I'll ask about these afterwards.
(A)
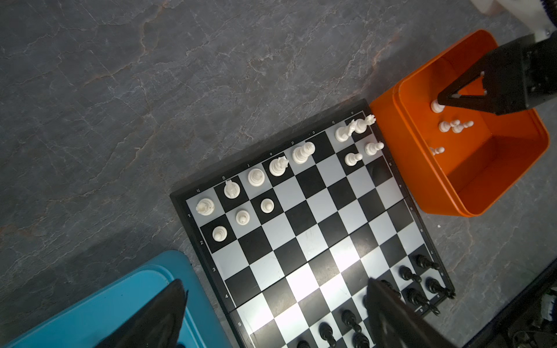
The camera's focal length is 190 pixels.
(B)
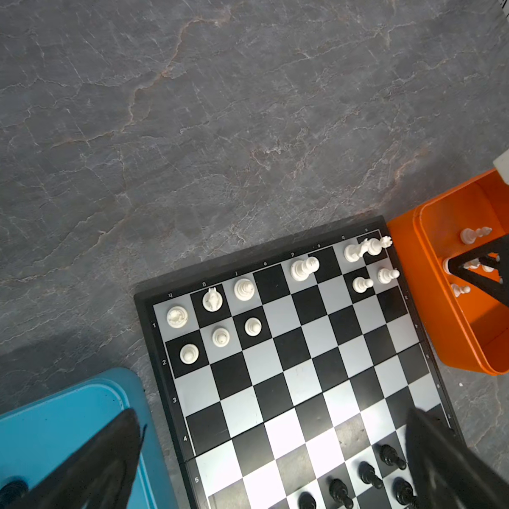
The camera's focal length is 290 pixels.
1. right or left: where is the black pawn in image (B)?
right
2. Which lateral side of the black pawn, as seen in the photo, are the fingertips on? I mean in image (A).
left
